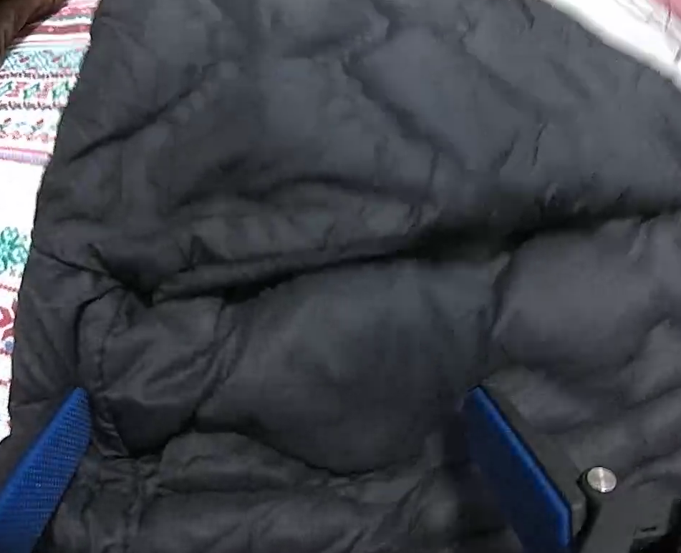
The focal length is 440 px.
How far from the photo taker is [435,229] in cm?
12.3

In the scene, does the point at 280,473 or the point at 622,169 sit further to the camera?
the point at 622,169

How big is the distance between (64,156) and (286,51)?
80mm

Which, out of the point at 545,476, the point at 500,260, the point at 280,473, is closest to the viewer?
the point at 545,476

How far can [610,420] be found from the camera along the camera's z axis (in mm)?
124

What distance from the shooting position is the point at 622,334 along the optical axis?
137 mm

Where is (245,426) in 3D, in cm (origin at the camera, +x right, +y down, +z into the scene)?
(-2.2, 3.6, 10.0)

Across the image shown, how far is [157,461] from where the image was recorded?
0.098 metres

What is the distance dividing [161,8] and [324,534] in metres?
0.176

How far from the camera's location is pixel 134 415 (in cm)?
9.2

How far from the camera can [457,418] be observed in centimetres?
11.7

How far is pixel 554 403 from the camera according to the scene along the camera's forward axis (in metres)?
0.124

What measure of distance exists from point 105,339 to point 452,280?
9.6cm

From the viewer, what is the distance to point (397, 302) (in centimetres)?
11.5

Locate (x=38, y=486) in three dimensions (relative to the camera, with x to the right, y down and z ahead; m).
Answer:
(-0.059, 0.043, 0.066)

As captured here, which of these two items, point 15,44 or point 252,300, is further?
point 15,44

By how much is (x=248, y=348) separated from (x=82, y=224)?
0.058 m

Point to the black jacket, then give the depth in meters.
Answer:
[402,245], 0.121 meters
